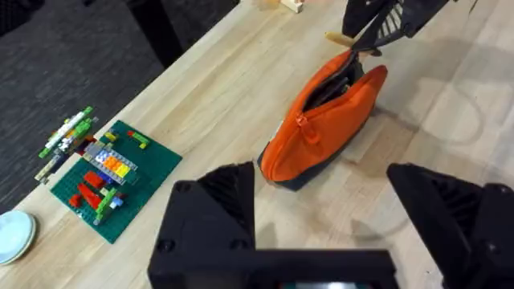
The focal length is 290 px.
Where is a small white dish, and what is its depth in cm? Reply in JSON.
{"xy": [12, 236], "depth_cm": 44.3}
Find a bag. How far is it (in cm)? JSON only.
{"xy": [321, 136], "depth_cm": 38.0}
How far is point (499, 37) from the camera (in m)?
0.501
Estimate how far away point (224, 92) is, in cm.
53.5
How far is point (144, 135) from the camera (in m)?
0.514
